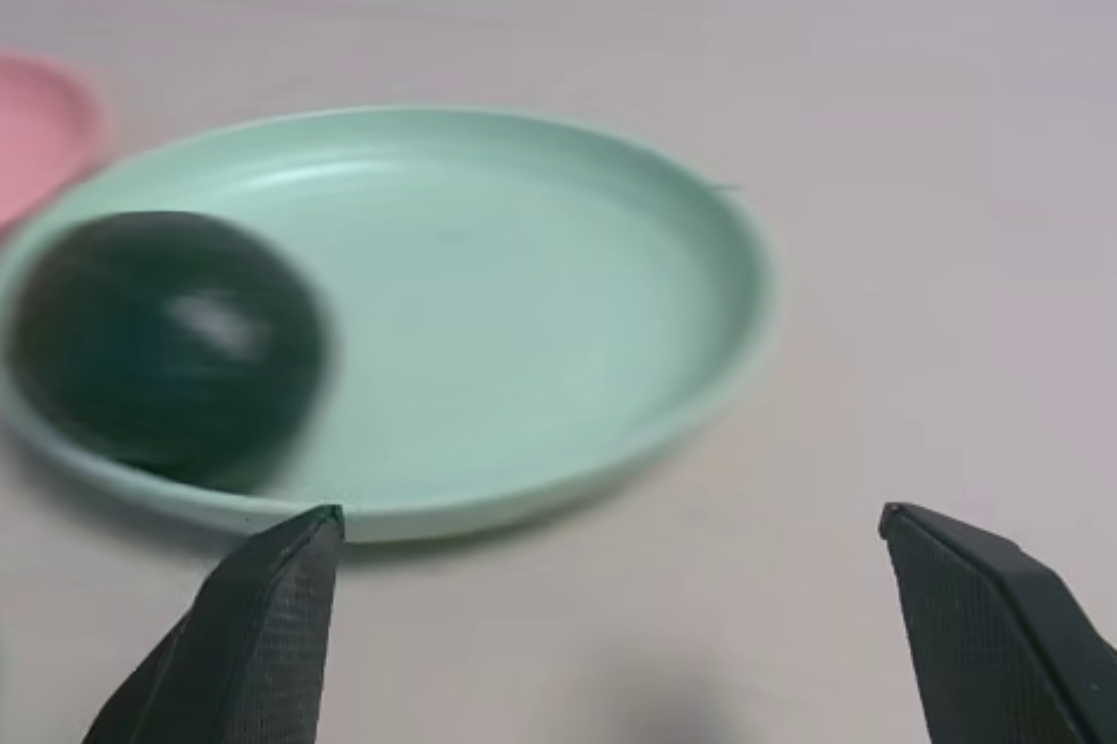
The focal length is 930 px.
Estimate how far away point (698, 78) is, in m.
0.369
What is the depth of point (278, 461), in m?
0.186
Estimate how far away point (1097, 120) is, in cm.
34.6
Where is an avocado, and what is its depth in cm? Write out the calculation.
Pixel: (163, 343)
Edge pixels: (26, 282), (312, 401)
Size in pixels = sqrt((312 - 26)**2 + (401 - 282)**2) = 310 px
Physical size ~ 5.5 cm
Distance from the camera = focal length * physical size / size in pixels = 930 * 5.5 / 310 = 16.5 cm
